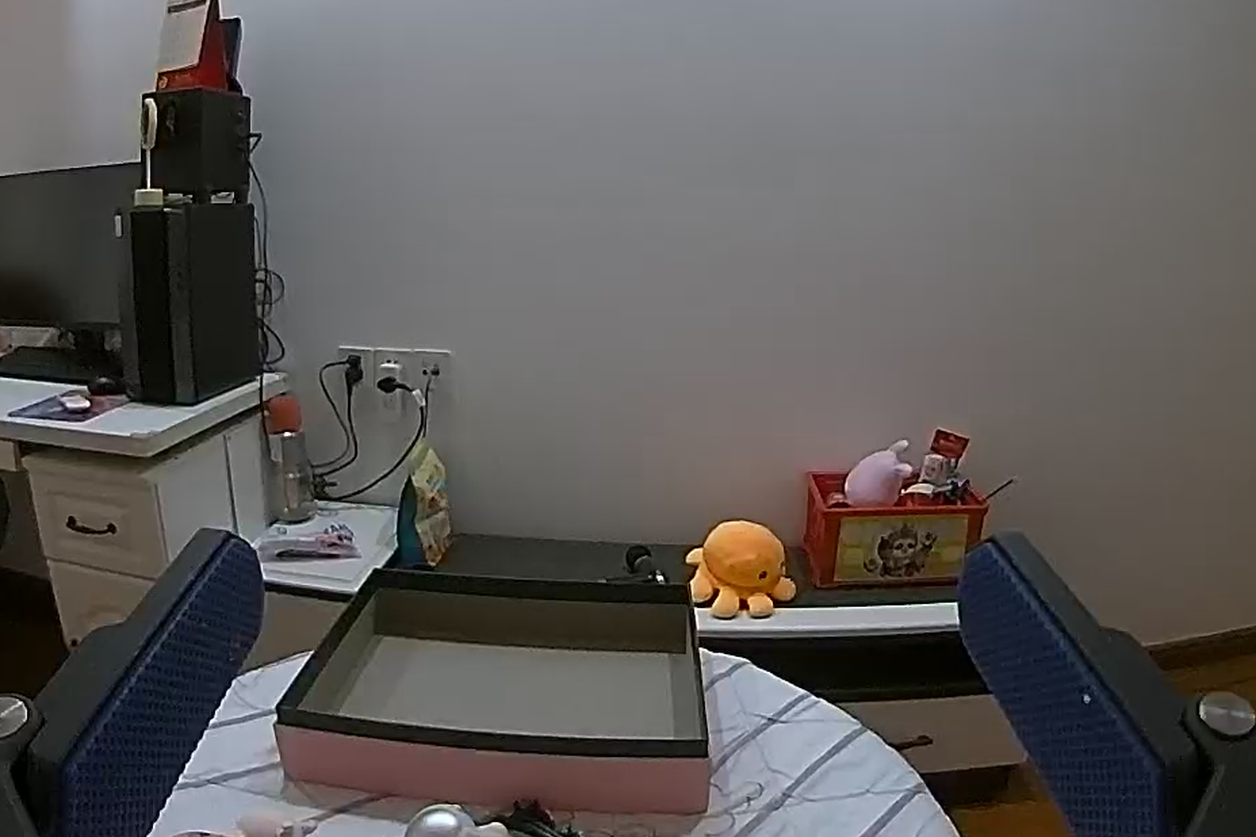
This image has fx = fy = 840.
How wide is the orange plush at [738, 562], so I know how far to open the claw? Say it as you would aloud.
Sixteen centimetres
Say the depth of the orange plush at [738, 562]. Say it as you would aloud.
One hundred thirty-eight centimetres
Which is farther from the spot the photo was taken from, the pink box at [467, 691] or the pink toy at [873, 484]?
The pink toy
